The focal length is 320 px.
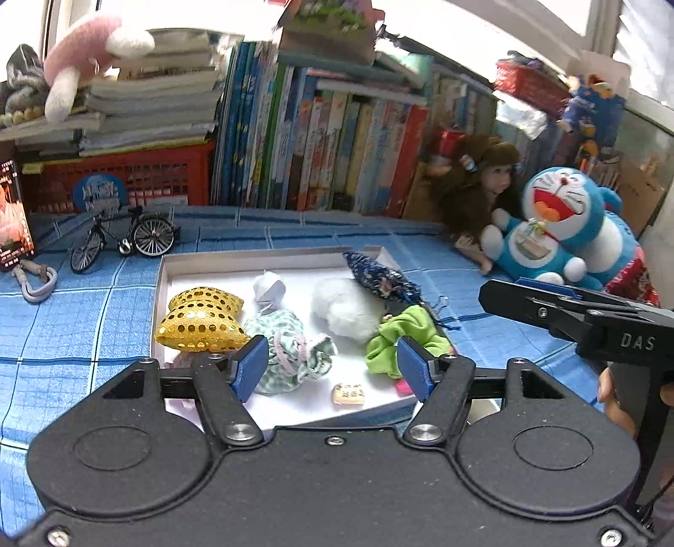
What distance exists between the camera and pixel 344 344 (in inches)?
13.19

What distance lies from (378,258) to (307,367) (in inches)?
9.46

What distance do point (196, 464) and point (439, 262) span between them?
20.36 inches

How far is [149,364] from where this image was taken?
0.280 feet

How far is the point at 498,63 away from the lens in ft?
1.986

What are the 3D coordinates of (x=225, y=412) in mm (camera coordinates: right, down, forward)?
(-26, 35, 66)

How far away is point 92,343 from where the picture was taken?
0.830ft

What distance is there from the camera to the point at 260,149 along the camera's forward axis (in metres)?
0.471

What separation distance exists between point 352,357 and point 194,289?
180mm

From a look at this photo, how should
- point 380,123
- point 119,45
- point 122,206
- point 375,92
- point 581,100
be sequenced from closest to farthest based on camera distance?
point 119,45
point 122,206
point 375,92
point 380,123
point 581,100

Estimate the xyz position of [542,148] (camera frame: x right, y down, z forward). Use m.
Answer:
(0.538, -0.303, 0.644)

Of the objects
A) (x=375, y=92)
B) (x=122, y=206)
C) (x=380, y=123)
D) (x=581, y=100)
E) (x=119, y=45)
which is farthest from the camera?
(x=581, y=100)

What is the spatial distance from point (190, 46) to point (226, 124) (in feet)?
0.459

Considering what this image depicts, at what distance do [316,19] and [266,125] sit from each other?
8.78 inches

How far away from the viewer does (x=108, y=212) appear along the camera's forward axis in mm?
395

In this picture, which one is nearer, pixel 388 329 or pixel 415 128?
pixel 388 329

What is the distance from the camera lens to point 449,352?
1.002 ft

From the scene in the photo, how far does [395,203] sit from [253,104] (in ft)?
1.116

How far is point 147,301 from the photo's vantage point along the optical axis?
1.054ft

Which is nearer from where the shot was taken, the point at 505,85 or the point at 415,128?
the point at 415,128

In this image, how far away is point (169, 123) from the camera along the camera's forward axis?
36.3 cm

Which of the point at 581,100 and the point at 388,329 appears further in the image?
the point at 581,100

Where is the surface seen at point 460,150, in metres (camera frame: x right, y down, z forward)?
(0.237, -0.219, 0.534)
